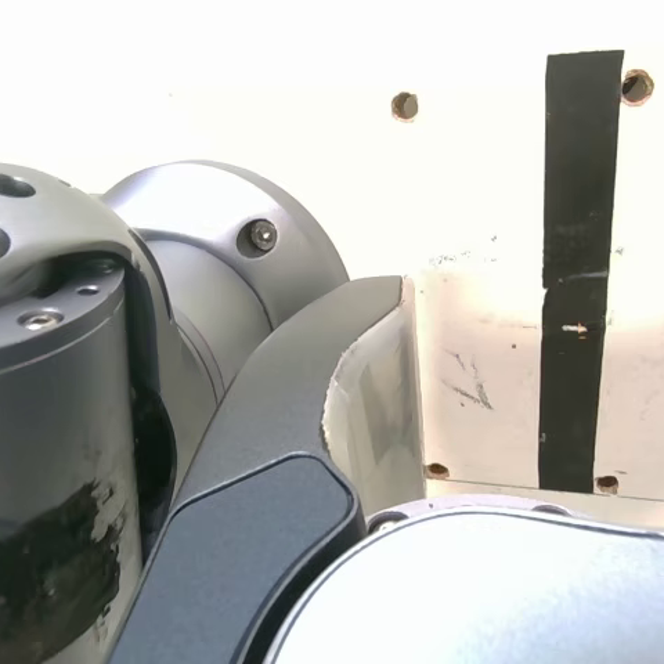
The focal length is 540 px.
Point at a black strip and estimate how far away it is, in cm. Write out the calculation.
Position in the image: (578, 264)
Edges: (557, 490), (585, 52)
Size in the image = √((585 - 557)² + (490 - 52)²) = 439 px
Actual size ≈ 14.9 cm
Distance from the camera = focal length × actual size / size in the image = 540 × 14.9 / 439 = 18.3 cm
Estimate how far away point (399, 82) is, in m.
0.157
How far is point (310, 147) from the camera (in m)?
0.171
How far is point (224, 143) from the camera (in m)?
0.176
